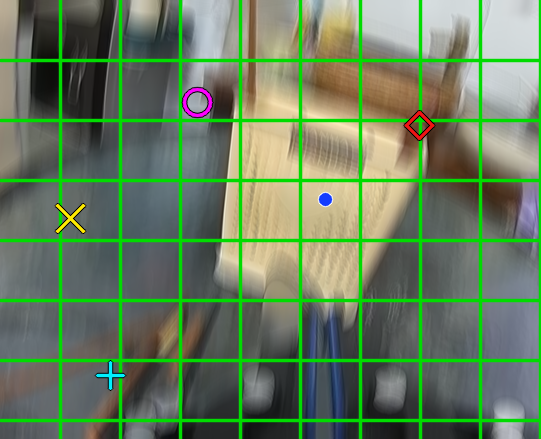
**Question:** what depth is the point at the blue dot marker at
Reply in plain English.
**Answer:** The camera depth at the point at the blue dot marker is 27 centimetres.

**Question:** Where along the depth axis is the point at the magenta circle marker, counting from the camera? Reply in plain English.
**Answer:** Relative to the camera, the point at the magenta circle marker sits at a depth of 102 centimetres.

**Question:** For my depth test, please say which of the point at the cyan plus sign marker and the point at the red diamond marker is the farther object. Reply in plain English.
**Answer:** Between the point at the cyan plus sign marker and the point at the red diamond marker, the object deeper in the scene is the point at the red diamond marker.

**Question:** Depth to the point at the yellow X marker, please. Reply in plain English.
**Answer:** The depth of the point at the yellow X marker is 36 centimetres.

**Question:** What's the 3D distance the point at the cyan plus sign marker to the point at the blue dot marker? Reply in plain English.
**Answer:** The 3D distance between the point at the cyan plus sign marker and the point at the blue dot marker comes to 20 centimetres.

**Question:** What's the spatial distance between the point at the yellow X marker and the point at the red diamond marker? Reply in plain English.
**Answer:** A straight line from the point at the yellow X marker to the point at the red diamond marker would be 35 centimetres long.

